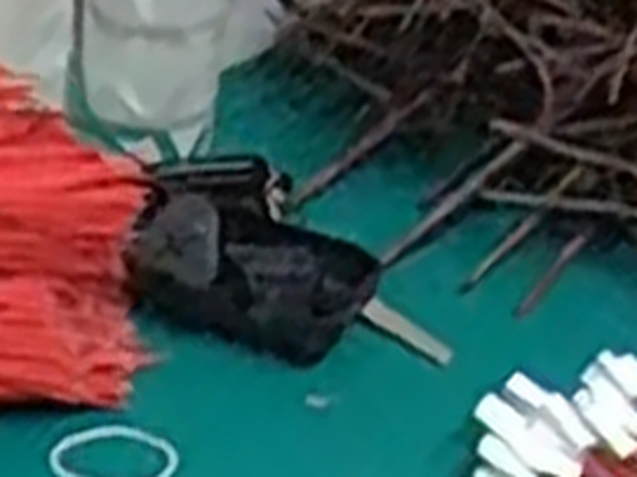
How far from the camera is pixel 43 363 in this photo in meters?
0.594

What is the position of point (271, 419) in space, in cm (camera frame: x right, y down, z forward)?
(-1.6, 6.2, 63.1)

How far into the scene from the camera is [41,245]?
571mm

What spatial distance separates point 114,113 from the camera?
72.9cm

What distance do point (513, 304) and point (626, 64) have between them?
97mm

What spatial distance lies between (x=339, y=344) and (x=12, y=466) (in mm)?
133

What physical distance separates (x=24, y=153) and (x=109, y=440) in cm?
9.9

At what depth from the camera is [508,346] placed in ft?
2.198

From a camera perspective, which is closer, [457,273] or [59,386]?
[59,386]

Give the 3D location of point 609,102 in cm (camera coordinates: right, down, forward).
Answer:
(10.6, -5.0, 69.0)

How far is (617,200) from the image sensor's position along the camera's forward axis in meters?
0.717

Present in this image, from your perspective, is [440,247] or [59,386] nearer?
[59,386]

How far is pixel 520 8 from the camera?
0.701 m

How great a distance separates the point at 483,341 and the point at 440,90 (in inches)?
4.45

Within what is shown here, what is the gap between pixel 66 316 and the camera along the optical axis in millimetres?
596

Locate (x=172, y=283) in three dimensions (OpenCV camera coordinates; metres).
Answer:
(-0.052, 0.016, 0.660)

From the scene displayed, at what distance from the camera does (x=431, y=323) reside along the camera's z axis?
0.685 meters

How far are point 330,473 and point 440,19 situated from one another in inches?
7.69

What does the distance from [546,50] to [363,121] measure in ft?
0.340

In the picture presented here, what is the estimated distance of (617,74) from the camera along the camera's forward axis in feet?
2.254
